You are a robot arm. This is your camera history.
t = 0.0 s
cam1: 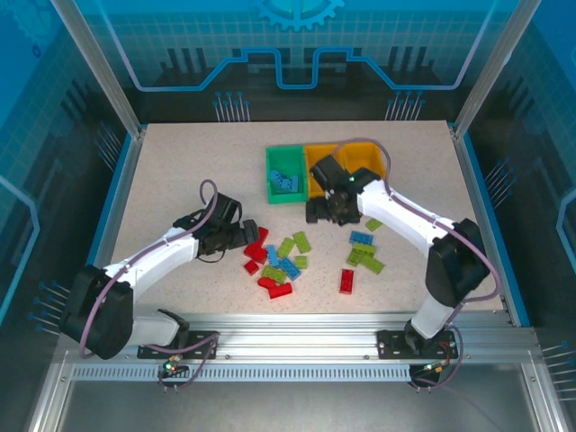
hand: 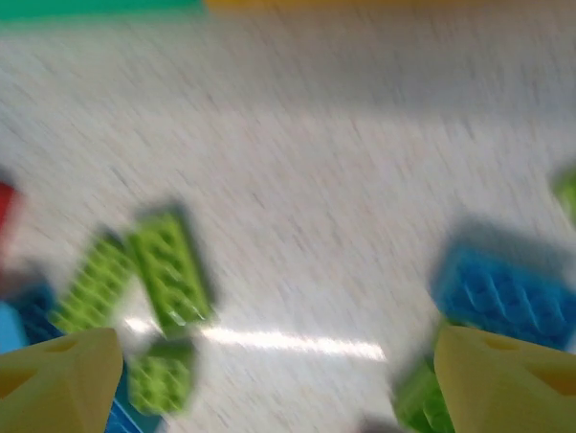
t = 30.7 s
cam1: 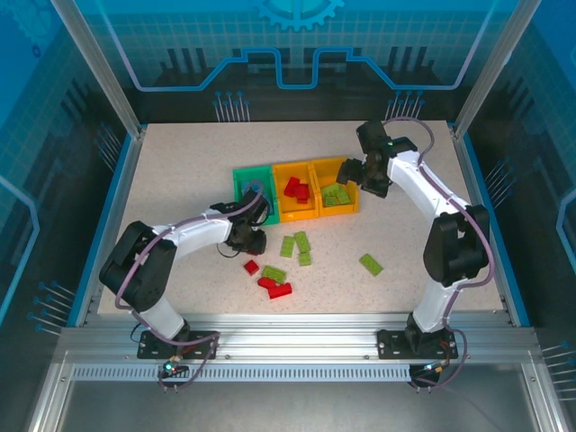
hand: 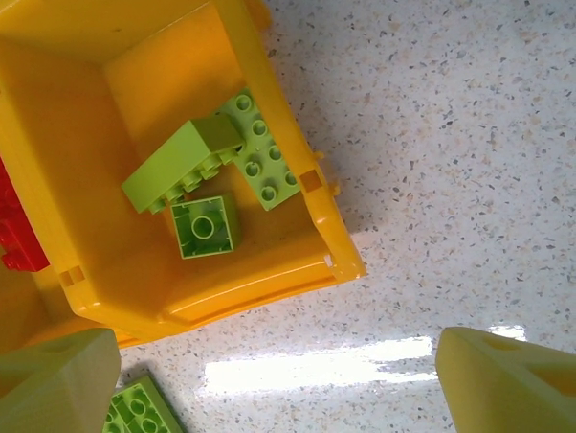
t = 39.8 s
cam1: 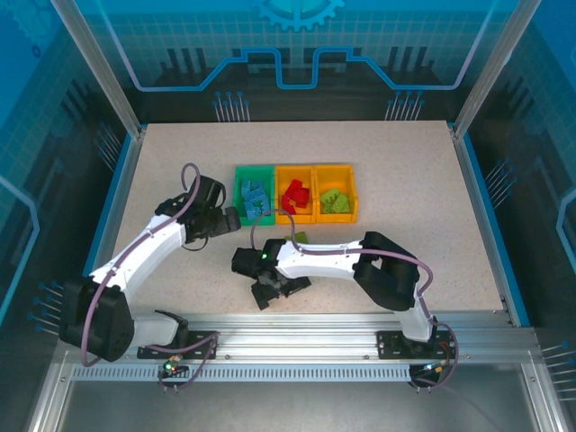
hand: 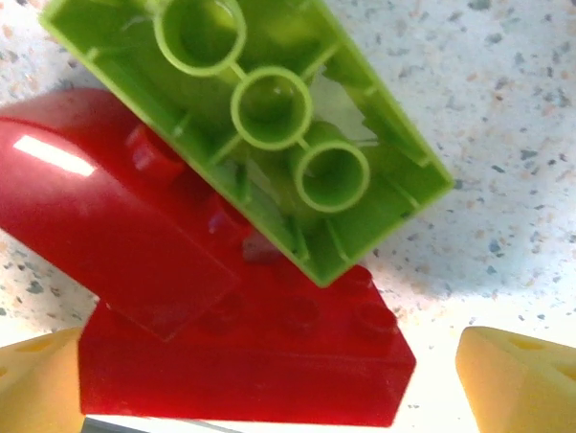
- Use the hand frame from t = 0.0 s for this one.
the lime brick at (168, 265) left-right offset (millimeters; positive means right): -59
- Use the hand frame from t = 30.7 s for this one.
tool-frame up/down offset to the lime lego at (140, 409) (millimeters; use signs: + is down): 175
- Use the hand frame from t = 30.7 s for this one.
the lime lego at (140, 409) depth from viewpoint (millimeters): 265
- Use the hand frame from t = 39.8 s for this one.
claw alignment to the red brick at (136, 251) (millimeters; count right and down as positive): (-23, -40)
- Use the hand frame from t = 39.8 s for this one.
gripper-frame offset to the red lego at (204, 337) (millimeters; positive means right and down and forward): (-14, -17, -14)
